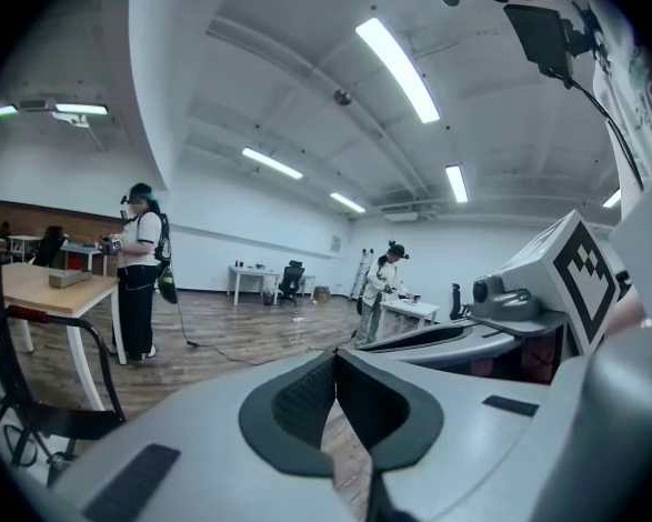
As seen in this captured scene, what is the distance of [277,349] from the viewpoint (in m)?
1.93

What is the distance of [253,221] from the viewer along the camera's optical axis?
4.34m

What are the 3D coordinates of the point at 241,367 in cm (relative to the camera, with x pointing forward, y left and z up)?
(141.0, 84.8, -104.8)

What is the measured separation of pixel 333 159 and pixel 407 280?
3.87 m

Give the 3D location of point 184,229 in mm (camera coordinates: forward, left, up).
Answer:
(3314, 3319, 772)

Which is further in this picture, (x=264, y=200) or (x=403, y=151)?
(x=264, y=200)

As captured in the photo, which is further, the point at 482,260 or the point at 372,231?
the point at 372,231

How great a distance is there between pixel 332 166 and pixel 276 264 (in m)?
3.16

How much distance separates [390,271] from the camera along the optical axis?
7.609ft

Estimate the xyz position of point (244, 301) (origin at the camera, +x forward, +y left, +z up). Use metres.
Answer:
(3.768, 1.947, -0.961)

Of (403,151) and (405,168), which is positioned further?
(405,168)

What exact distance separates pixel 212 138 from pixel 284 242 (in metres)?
3.29

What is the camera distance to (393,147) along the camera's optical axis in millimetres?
2673

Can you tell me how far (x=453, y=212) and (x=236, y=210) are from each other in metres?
5.60

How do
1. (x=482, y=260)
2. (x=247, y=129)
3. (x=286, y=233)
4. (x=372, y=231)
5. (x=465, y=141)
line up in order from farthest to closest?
(x=372, y=231) → (x=286, y=233) → (x=482, y=260) → (x=247, y=129) → (x=465, y=141)

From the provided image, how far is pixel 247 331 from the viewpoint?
2251 mm

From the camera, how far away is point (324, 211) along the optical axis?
5.84 metres

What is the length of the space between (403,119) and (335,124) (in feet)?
3.79

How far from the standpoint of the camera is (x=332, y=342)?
238.6cm

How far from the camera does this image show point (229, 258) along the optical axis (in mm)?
4095

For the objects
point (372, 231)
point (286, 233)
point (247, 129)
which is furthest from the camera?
point (372, 231)

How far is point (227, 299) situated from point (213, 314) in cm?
115.4

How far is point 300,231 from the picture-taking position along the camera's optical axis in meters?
5.32
